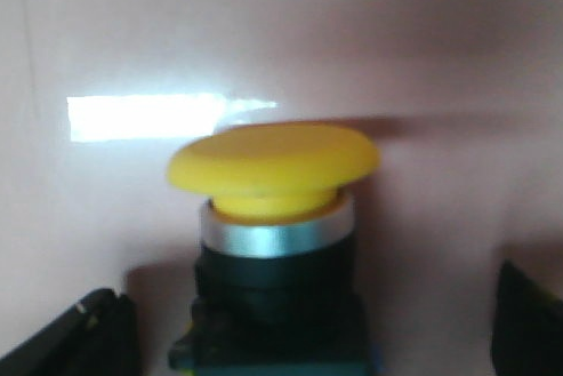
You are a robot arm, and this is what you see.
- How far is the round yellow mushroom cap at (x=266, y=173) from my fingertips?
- 4.3 centimetres
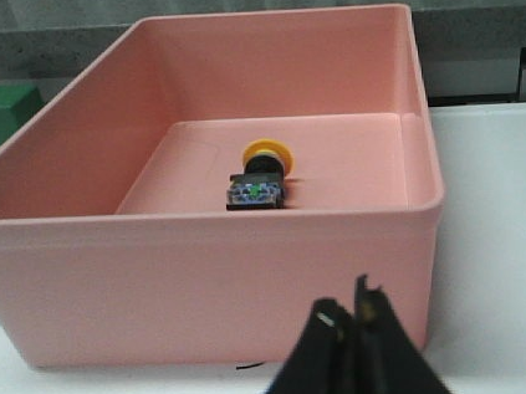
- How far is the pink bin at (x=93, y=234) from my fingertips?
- 19.8 centimetres
